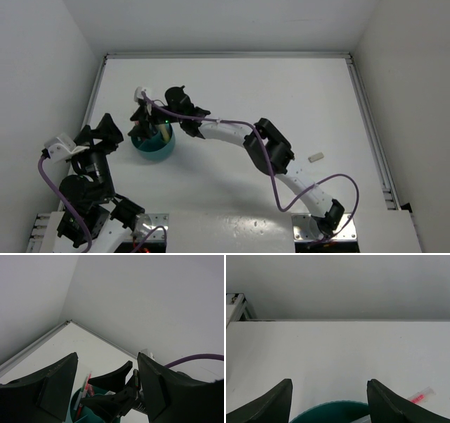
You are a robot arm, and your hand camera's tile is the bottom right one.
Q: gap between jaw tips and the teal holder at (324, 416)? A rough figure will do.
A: ~82 mm
